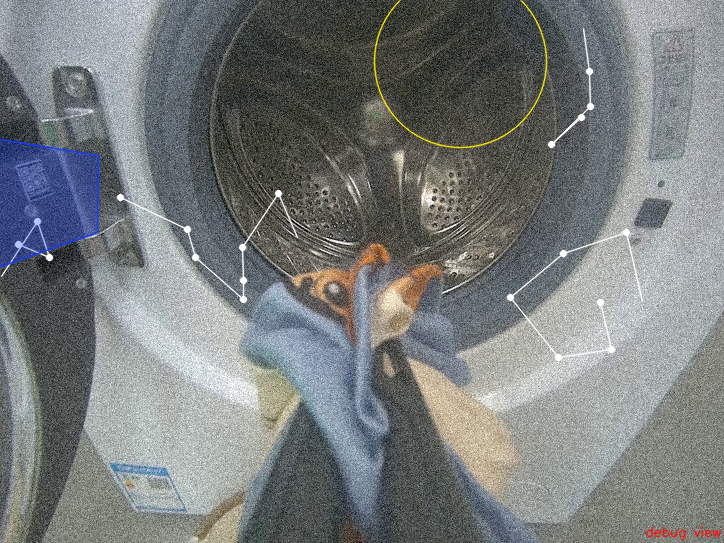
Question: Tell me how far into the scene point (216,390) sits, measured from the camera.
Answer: 0.348 metres

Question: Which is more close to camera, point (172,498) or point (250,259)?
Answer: point (250,259)

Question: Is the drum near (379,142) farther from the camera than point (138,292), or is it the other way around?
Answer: the drum near (379,142)

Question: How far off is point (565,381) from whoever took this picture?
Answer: 0.337 metres

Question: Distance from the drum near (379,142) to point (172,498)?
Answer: 0.535 metres

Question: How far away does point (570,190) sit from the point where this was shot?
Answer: 0.271 metres

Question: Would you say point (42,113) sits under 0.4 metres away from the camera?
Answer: yes

